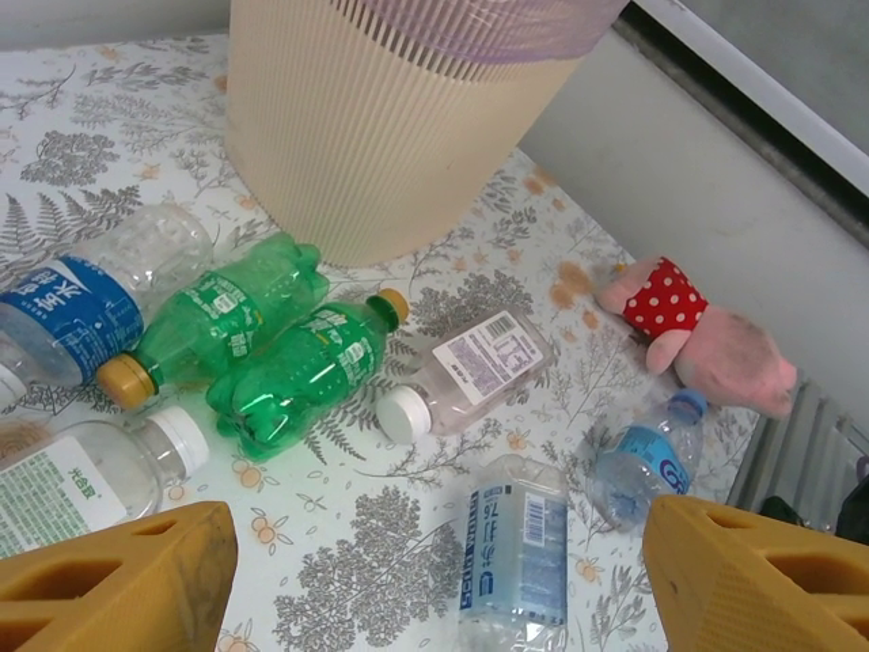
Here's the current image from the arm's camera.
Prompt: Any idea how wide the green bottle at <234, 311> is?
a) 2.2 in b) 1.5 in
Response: a

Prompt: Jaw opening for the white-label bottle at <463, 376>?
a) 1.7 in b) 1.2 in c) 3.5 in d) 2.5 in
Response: d

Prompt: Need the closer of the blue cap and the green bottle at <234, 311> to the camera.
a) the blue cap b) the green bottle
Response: b

